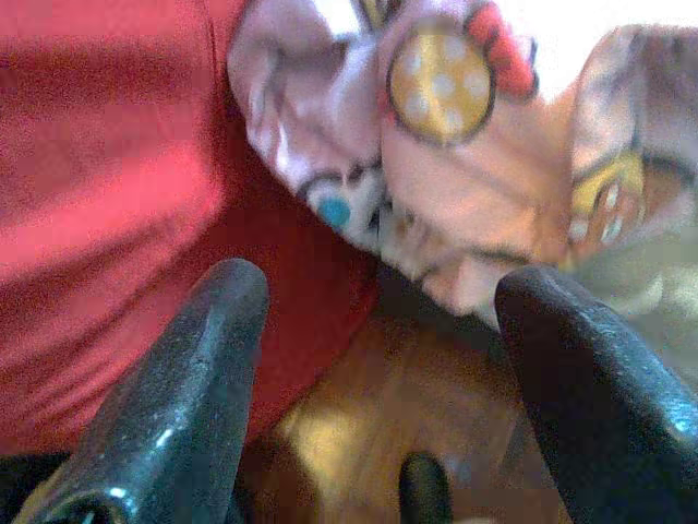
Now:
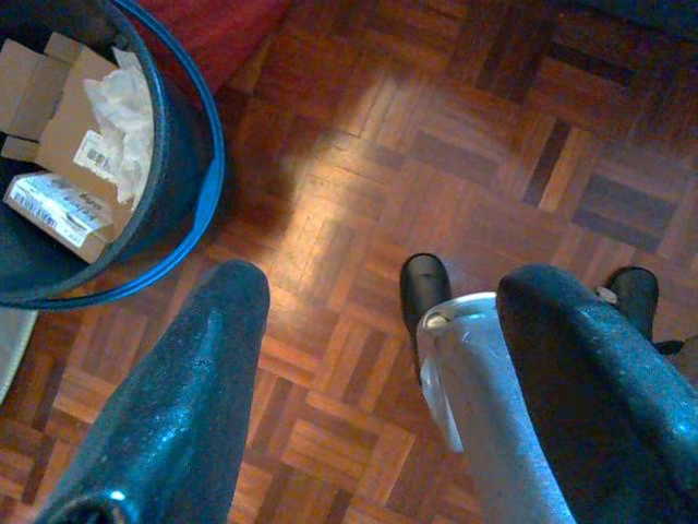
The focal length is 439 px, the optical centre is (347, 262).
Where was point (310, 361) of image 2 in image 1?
out of view
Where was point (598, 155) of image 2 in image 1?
out of view
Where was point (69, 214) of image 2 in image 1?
out of view
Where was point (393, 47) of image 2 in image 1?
[415, 419]
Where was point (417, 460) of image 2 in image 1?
out of view
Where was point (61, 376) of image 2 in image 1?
out of view
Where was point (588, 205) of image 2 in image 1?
out of view
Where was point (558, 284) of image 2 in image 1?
on the gripper
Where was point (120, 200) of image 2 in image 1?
out of view
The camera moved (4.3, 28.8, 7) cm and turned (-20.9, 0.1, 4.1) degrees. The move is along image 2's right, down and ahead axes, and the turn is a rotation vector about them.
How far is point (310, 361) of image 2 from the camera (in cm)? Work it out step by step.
Same point in image 1: out of view, so can't triangulate
Depth by eye ≈ 65.9 cm
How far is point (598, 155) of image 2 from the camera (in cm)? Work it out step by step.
Same point in image 1: out of view, so can't triangulate
Depth by eye ≈ 60.1 cm
